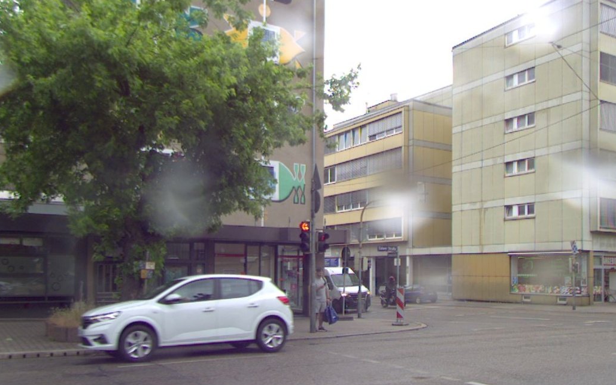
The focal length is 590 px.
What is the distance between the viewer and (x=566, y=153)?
38406 mm

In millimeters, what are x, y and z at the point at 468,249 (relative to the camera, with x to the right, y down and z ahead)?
(12156, 4205, 44785)

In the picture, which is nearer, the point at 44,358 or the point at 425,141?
the point at 44,358

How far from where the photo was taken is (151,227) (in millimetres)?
14193

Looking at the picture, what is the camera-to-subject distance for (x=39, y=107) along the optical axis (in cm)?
1344

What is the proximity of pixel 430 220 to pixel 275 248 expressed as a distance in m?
29.8

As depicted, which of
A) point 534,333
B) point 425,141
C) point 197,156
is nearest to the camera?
point 534,333

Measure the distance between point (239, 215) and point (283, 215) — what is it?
6.83 ft

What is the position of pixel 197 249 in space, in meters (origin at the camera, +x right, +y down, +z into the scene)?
(-4.38, 2.20, 23.15)

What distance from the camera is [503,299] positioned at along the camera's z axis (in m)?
39.7

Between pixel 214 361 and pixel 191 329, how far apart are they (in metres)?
0.75

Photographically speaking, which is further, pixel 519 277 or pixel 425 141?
pixel 425 141

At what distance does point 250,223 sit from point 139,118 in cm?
1092

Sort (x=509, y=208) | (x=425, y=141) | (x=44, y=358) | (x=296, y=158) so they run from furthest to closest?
(x=425, y=141)
(x=509, y=208)
(x=296, y=158)
(x=44, y=358)

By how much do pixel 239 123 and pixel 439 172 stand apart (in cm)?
4154

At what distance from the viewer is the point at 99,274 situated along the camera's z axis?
21294 mm

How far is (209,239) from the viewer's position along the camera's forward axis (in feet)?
76.5

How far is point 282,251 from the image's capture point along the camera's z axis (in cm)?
2509

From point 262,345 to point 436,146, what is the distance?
44.1 meters

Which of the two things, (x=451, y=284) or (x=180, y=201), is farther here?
(x=451, y=284)

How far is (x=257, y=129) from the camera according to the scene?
15.5 m

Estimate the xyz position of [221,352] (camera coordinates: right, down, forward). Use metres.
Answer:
(-1.60, 2.83, 10.59)

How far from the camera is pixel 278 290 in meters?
11.6
